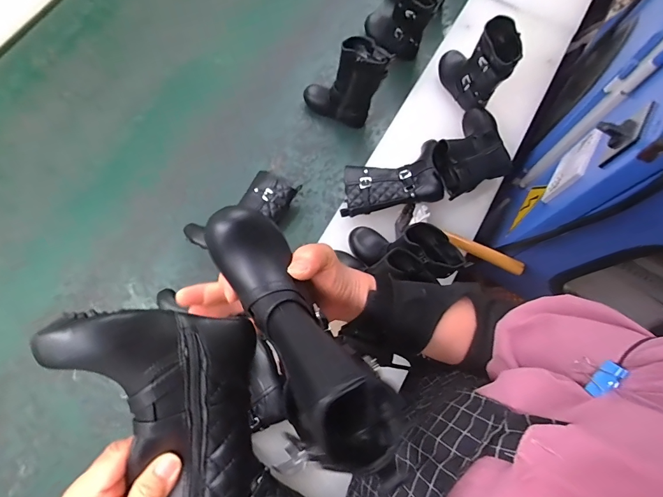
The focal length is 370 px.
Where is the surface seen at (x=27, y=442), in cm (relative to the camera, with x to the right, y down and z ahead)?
(-50.4, 32.2, 62.1)

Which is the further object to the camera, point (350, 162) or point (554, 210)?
point (350, 162)

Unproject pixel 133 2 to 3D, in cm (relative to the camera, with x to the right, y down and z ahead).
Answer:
(-48.4, -60.0, 91.5)

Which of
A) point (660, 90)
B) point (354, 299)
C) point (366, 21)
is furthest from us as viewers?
point (366, 21)

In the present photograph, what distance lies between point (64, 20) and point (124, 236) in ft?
1.99

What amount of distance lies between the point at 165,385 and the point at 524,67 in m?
1.04

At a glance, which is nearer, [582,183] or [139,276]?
[582,183]

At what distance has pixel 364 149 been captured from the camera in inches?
31.11

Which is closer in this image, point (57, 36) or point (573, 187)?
point (573, 187)

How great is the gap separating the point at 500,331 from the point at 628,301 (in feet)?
2.25

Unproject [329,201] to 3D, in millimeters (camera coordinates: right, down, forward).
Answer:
(-5, -95, 763)

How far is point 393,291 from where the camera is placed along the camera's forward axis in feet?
1.26

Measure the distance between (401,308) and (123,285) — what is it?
56.0cm

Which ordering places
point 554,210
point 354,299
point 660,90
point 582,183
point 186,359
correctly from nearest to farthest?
point 186,359, point 354,299, point 660,90, point 582,183, point 554,210

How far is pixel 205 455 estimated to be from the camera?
273mm

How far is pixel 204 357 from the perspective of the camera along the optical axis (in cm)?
26.3

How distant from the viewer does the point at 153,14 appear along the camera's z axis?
2.943 ft

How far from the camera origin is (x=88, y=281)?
69.9 centimetres

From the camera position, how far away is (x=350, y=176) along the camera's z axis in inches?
26.64

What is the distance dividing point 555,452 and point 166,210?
0.73 meters

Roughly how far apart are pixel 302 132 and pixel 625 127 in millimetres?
554

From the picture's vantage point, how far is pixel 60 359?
23.0cm

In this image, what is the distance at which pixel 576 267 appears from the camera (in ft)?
2.06
